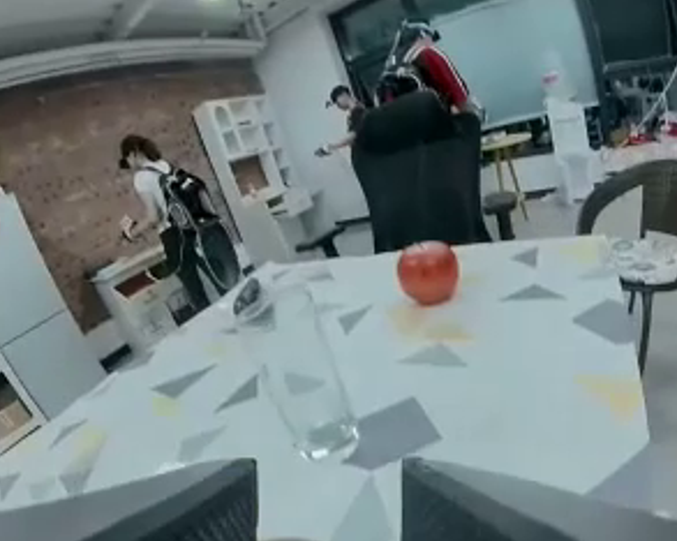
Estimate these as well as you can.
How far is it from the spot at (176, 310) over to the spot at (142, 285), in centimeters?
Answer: Roughly 74.2 centimeters in a straight line.
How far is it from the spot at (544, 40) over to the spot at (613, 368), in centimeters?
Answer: Roughly 386.8 centimeters in a straight line.
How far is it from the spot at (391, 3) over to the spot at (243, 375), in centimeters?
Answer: Roughly 435.4 centimeters in a straight line.
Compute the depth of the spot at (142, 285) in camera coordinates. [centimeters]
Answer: Approximately 241.2 centimeters.
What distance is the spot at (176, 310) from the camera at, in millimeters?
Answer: I'd estimate 3100 millimeters.
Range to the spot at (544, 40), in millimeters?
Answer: The spot at (544, 40) sits about 2798 millimeters away.
